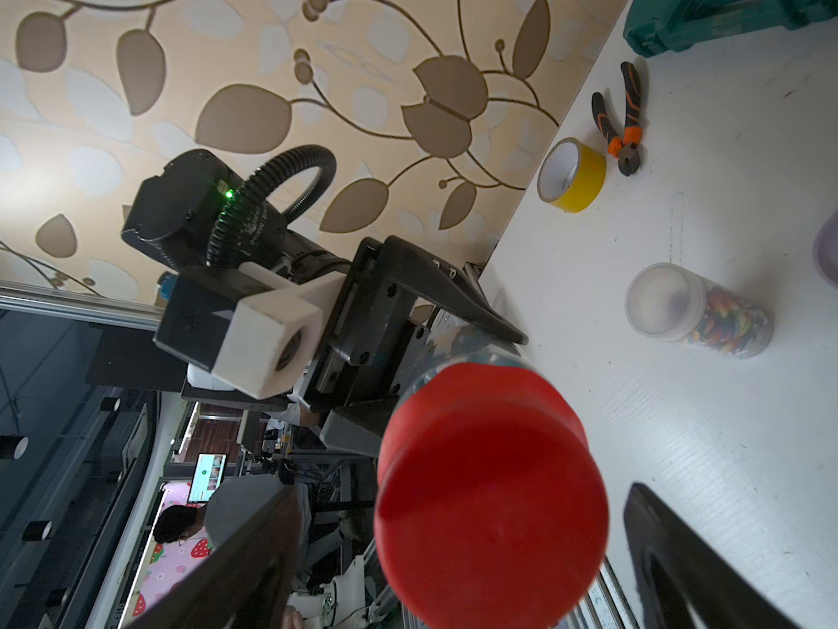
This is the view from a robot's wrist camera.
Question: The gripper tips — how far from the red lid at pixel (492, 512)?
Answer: Something like 1.4 cm.

